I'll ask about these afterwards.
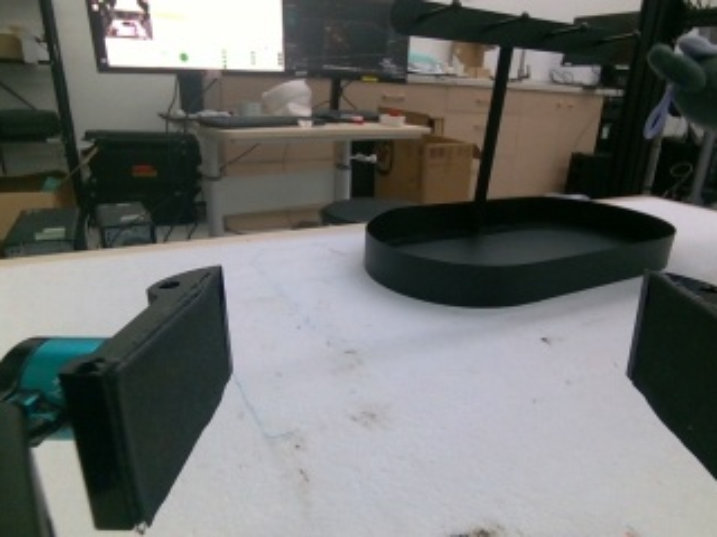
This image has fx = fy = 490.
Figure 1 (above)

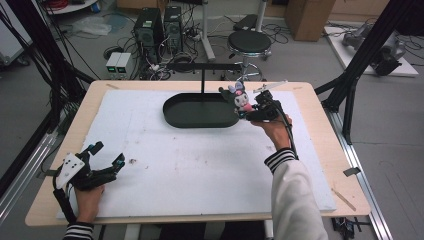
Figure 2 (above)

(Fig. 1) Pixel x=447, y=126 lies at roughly 2.62 metres from the camera.
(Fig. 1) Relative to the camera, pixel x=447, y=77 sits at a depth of 2.54 metres.
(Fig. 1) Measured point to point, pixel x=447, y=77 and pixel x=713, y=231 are 2.14 metres apart.
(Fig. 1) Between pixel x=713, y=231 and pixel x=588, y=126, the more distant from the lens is pixel x=588, y=126.
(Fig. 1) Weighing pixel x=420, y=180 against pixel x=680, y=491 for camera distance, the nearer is pixel x=680, y=491.
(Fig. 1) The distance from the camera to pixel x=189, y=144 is 2.13 metres.
